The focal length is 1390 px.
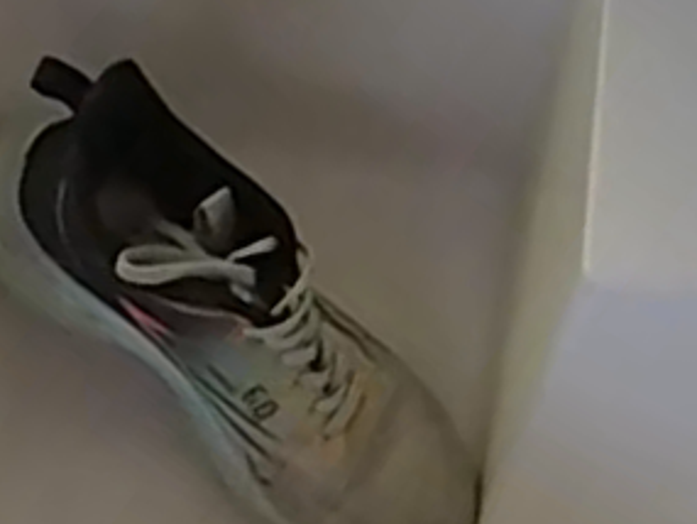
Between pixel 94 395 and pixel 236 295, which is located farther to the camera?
pixel 94 395

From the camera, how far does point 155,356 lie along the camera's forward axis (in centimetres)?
62.6

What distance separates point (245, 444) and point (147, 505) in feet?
0.348

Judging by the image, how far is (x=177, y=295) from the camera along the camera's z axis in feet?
1.932

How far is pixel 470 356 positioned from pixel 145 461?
0.627 ft

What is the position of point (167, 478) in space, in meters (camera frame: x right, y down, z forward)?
(-0.090, 0.108, 0.703)

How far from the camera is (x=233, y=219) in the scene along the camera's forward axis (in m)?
0.626

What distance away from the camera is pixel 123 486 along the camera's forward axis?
2.322ft

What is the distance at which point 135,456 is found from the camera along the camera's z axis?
70.5 centimetres

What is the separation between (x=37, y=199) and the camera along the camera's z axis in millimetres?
614

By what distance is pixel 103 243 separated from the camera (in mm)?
601

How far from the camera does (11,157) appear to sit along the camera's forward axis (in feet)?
2.050

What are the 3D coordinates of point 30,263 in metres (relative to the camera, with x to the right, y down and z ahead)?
(-0.141, 0.001, 0.629)

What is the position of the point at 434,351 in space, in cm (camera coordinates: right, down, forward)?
(4.9, 5.1, 78.9)

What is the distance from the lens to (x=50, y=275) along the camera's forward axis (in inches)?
24.68

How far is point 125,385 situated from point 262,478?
0.344ft

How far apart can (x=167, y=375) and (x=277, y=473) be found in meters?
0.066

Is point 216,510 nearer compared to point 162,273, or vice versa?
point 162,273

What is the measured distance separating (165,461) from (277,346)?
0.136 m

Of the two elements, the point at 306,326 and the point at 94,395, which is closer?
the point at 306,326

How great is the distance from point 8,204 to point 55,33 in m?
0.079
